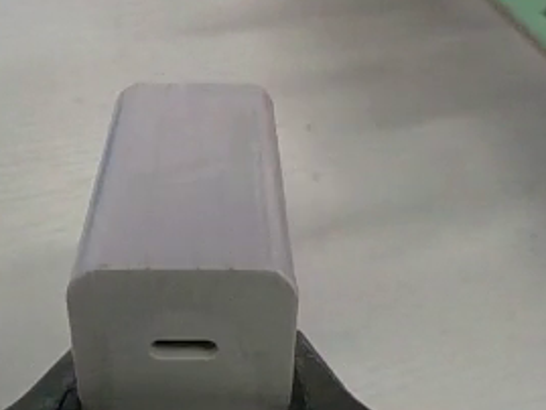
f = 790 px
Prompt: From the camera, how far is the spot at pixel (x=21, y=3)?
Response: It's 270 millimeters away.

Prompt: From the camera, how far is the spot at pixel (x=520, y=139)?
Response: It's 335 millimeters away.

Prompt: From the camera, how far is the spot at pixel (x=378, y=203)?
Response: It's 308 millimeters away.

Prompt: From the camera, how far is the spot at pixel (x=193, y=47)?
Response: It's 290 millimeters away.

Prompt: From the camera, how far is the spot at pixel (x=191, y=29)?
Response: It's 291 millimeters away.

